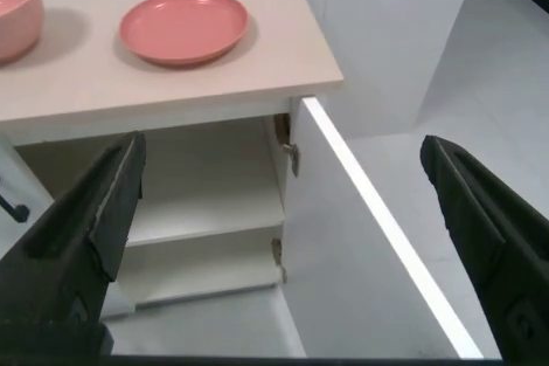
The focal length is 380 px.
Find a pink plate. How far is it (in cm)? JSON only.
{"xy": [185, 26], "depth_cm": 54.9}
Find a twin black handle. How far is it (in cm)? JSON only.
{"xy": [19, 212], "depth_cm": 55.4}
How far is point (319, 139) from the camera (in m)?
0.462
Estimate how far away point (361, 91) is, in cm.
133.0
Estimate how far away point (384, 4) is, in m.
1.071
